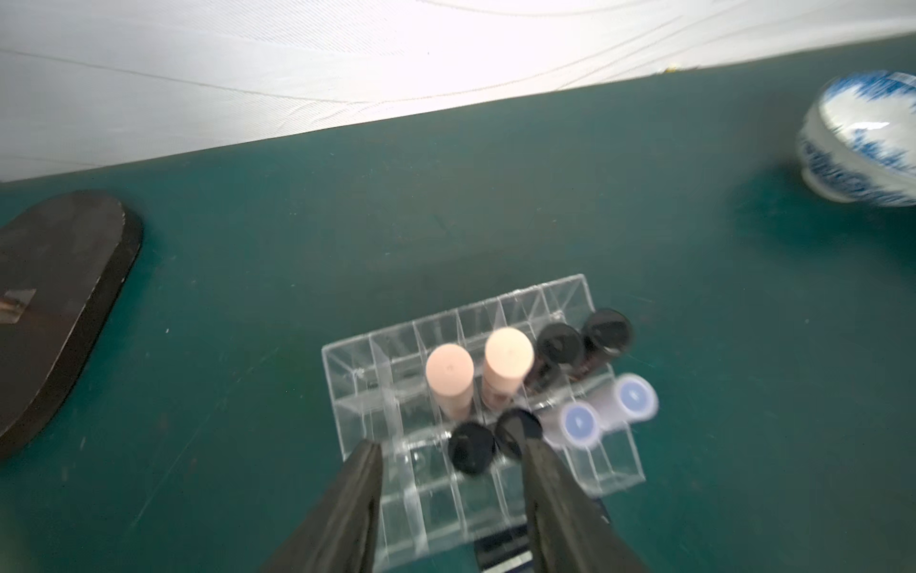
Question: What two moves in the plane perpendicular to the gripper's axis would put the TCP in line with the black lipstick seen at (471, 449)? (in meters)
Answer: Right: 0.008 metres, down: 0.036 metres

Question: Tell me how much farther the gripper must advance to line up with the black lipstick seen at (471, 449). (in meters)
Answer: ~0.029 metres

